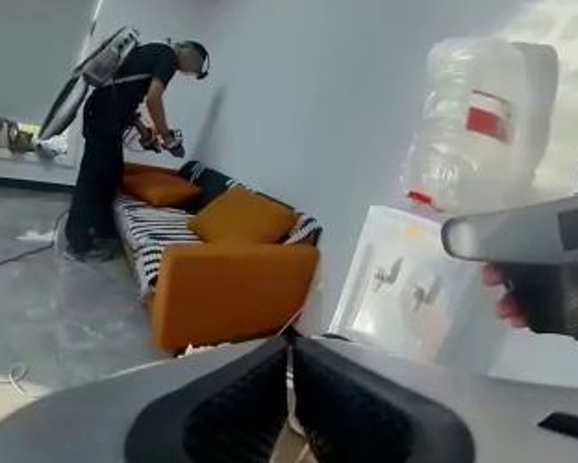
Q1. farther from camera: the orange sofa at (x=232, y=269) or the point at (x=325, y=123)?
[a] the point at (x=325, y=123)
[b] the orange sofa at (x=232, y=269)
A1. a

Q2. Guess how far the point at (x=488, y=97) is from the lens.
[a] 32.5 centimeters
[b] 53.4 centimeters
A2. b

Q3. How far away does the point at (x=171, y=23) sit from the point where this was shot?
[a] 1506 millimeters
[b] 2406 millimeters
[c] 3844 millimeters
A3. b

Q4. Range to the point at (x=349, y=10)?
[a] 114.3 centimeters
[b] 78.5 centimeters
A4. a

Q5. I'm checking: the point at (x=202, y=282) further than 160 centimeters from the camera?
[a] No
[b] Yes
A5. a

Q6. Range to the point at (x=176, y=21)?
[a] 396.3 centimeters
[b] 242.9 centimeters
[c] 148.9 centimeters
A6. b

